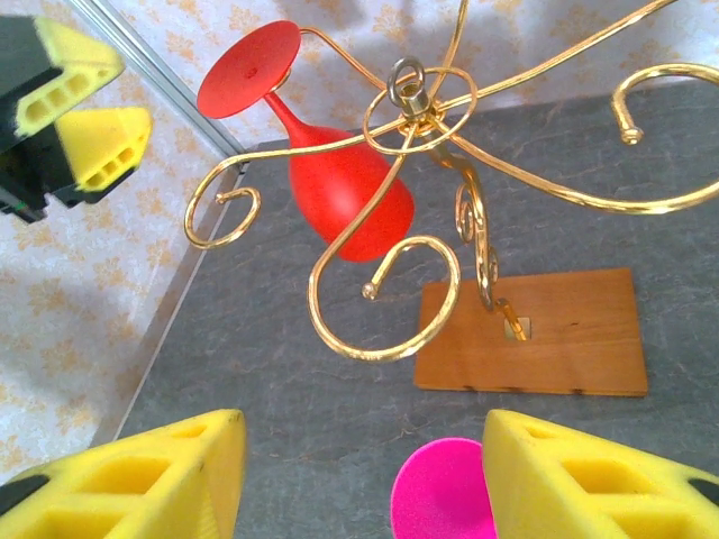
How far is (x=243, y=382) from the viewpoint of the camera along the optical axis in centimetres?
59.3

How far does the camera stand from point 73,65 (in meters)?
0.214

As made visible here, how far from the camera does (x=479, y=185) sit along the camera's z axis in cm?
29.7

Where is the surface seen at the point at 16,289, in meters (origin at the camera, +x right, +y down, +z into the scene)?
(-0.478, 0.032, 0.598)

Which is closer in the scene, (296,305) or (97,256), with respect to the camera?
(296,305)

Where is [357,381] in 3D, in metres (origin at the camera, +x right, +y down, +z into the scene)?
(-0.007, 0.136, 0.517)

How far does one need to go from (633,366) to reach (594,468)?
0.371 m

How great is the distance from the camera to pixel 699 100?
0.500 metres

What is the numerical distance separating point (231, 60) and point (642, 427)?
1.412 feet

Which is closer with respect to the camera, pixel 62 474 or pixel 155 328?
pixel 62 474

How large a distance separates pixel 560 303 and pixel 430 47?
0.375 meters

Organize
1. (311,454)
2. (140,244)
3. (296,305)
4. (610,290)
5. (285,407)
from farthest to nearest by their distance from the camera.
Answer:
(140,244) > (296,305) > (285,407) > (311,454) > (610,290)

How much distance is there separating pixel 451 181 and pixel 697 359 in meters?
0.345

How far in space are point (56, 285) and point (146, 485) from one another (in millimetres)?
706

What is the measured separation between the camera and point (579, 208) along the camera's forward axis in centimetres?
50.0

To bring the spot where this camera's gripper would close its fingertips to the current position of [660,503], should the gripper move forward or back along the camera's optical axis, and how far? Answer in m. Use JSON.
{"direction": "back", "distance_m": 0.035}

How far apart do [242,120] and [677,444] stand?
799 mm

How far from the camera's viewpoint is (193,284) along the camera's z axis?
0.746m

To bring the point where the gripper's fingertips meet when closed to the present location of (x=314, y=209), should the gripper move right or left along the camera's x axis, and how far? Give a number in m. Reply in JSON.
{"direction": "left", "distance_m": 0.038}

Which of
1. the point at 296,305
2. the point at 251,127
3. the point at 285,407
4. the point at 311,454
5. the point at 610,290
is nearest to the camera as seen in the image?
the point at 610,290

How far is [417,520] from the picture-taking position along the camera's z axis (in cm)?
28.6

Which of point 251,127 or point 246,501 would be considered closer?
point 246,501

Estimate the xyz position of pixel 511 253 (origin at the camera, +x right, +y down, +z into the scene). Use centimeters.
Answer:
(17.2, -1.5, 51.0)

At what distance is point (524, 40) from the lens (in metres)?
0.539

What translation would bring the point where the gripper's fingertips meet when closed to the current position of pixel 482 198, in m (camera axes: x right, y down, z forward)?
(0.081, -0.082, 0.210)

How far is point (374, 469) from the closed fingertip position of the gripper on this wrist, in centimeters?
40.5

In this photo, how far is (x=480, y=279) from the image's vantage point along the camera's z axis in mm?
323
